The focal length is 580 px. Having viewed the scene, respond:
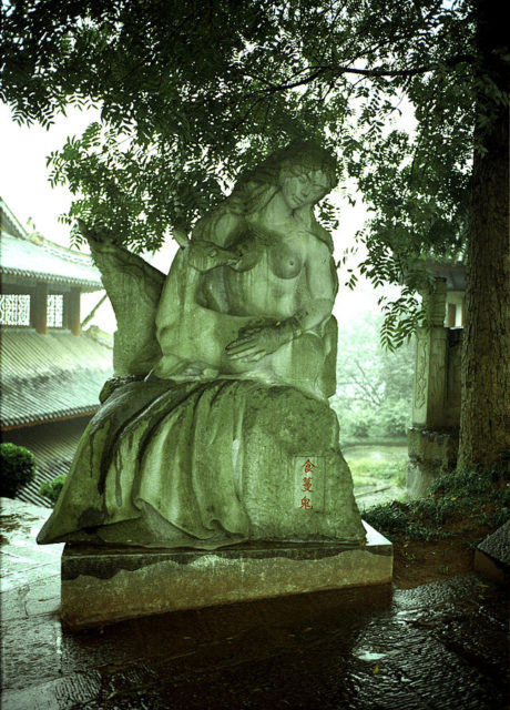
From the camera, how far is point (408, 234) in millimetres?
5301

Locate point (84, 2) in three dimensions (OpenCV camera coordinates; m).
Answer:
(-1.13, -2.33, 3.81)

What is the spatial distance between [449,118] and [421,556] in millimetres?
3861

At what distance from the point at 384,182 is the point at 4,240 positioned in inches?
448

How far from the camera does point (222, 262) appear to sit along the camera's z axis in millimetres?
3051

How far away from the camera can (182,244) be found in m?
3.08

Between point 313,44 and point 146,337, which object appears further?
point 313,44

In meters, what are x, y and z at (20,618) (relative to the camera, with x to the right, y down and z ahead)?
(-1.09, 1.23, 2.68)

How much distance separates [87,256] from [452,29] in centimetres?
1276

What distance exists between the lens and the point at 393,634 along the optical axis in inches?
99.0

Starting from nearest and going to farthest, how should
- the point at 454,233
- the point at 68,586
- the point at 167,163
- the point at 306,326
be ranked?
the point at 68,586, the point at 306,326, the point at 167,163, the point at 454,233

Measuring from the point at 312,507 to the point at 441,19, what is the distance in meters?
4.35

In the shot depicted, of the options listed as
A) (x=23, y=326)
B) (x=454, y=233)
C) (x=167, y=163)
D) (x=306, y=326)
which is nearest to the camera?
(x=306, y=326)

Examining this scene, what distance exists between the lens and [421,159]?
5.18 m

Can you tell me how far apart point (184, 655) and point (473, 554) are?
193 cm

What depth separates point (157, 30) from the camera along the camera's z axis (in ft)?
12.8

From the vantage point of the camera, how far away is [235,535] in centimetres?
286

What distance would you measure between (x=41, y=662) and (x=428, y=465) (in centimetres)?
637

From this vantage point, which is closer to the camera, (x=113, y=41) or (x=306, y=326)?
(x=306, y=326)

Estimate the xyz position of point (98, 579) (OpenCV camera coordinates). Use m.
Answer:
(-0.71, 1.02, 2.61)

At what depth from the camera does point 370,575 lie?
9.79 ft

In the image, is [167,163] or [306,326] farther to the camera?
[167,163]

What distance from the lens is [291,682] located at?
6.91 feet
